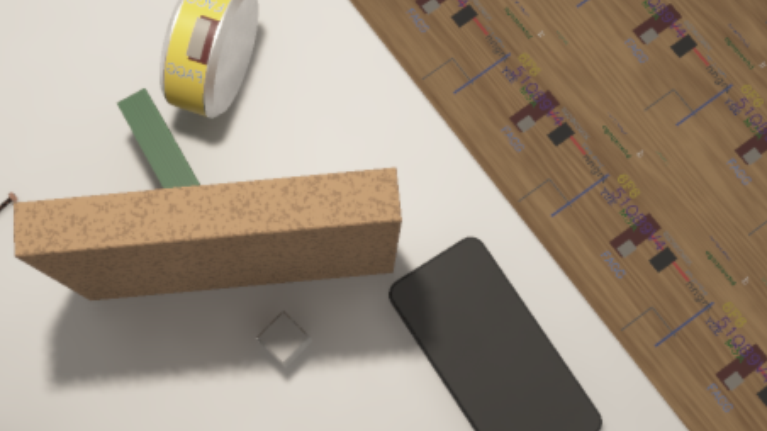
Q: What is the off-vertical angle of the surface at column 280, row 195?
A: 90 deg
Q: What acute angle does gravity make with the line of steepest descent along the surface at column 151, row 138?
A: 90 deg
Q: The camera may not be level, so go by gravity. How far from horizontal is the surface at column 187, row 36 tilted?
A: 18 deg
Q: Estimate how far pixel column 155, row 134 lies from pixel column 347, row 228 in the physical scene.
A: 167 millimeters
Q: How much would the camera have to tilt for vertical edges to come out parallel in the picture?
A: 76 deg
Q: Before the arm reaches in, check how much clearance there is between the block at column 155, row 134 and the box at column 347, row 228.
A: 11 millimeters
